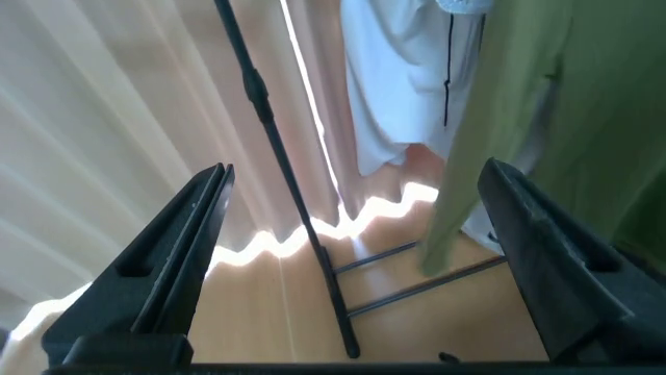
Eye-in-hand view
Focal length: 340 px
Please report the distance between the lens and the spot at pixel [211, 33]. 70.8 centimetres
Please report the distance between the lens and the spot at pixel [33, 259]. 108.4 centimetres
Please report the distance between the lens and the spot at pixel [150, 69]. 74.0 centimetres
Please report the distance between the lens and the spot at pixel [417, 17]. 59.9 centimetres
Please report the distance between the lens and the spot at pixel [366, 243]. 124.8 centimetres
